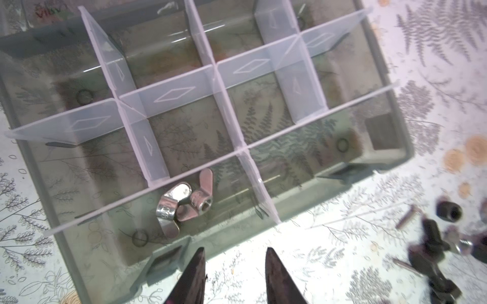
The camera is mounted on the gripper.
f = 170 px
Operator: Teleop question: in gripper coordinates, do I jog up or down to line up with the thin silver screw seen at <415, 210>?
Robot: Go down.
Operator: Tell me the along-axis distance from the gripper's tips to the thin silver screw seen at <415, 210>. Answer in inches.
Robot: Something like 3.6 in.
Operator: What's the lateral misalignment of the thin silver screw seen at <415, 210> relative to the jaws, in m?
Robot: My estimate is 0.211 m right.
